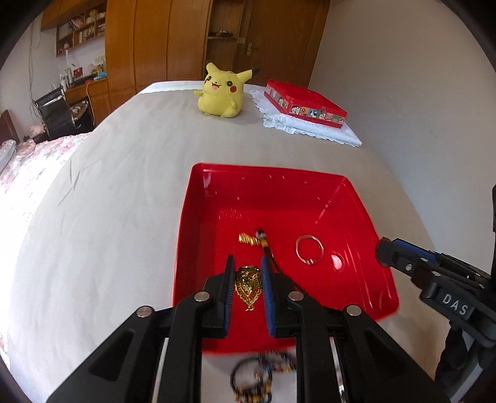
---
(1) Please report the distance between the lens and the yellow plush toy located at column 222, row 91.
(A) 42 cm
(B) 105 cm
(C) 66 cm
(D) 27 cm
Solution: (A) 42 cm
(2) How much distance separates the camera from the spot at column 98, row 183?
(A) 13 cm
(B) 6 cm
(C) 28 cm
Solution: (C) 28 cm
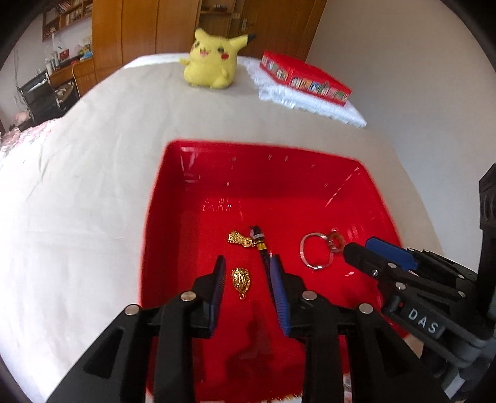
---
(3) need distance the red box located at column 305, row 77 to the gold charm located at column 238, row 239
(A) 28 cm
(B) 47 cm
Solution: (B) 47 cm
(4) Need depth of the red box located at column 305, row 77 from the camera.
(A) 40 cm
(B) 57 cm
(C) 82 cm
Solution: (A) 40 cm
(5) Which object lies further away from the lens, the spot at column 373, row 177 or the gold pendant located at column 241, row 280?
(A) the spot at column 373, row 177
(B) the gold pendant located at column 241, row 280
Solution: (A) the spot at column 373, row 177
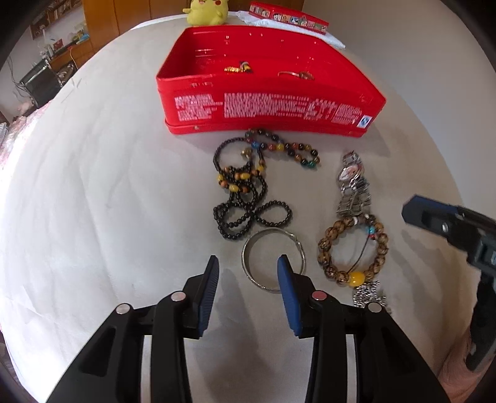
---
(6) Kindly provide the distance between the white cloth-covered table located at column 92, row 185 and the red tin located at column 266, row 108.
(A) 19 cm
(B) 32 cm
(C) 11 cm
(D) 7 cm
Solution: (A) 19 cm
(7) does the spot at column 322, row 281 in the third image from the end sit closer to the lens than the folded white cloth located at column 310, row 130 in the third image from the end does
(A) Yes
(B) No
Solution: (A) Yes
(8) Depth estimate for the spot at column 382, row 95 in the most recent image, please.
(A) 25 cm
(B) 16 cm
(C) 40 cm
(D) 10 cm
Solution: (B) 16 cm
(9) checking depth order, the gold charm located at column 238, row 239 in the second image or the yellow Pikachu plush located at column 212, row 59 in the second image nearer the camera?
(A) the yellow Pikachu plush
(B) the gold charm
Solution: (B) the gold charm
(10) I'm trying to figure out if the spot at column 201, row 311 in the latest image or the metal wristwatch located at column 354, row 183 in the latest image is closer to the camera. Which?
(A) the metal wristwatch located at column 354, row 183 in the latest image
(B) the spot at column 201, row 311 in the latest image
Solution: (B) the spot at column 201, row 311 in the latest image
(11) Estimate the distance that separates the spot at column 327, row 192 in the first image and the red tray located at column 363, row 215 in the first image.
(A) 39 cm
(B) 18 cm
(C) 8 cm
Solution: (C) 8 cm
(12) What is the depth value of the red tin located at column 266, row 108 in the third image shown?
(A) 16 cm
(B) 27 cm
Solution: (A) 16 cm
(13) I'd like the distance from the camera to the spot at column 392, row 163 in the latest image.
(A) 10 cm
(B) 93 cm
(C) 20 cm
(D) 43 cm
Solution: (C) 20 cm
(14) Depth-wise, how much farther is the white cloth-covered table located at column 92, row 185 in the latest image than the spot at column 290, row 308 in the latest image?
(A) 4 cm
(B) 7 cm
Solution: (B) 7 cm
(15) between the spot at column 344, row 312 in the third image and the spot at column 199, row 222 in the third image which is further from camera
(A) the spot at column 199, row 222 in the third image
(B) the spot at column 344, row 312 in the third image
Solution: (A) the spot at column 199, row 222 in the third image
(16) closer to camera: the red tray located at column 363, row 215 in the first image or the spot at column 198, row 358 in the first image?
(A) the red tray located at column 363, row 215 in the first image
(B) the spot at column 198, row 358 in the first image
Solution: (B) the spot at column 198, row 358 in the first image
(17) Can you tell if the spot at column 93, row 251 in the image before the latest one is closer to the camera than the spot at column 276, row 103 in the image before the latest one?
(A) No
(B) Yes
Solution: (B) Yes
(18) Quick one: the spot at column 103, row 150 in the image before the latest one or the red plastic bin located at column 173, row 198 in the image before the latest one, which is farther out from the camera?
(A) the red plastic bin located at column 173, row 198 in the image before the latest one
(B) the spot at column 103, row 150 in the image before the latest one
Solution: (B) the spot at column 103, row 150 in the image before the latest one
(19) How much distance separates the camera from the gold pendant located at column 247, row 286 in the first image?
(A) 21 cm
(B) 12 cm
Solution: (B) 12 cm
